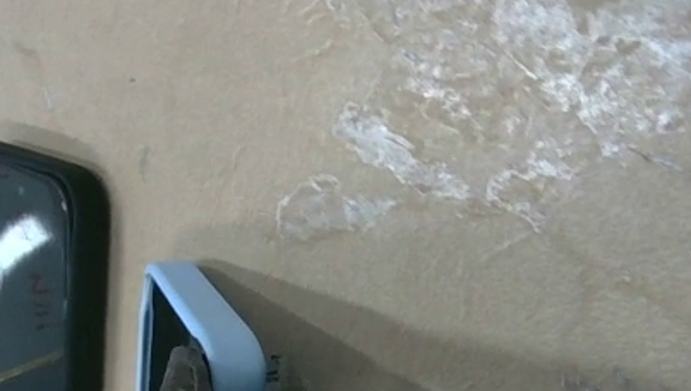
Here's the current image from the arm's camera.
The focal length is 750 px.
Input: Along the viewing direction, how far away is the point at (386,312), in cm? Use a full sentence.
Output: In camera coordinates, the point at (386,312) has a depth of 15.7 centimetres.
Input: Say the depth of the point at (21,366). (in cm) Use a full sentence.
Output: The distance from the camera to the point at (21,366) is 23.6 centimetres.
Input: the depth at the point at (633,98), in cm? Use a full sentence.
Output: The point at (633,98) sits 12.6 centimetres from the camera.
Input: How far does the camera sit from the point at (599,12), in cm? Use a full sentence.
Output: The point at (599,12) appears at a camera distance of 12.9 centimetres.
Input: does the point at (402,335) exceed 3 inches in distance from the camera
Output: Yes.
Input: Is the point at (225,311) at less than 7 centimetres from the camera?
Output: No.
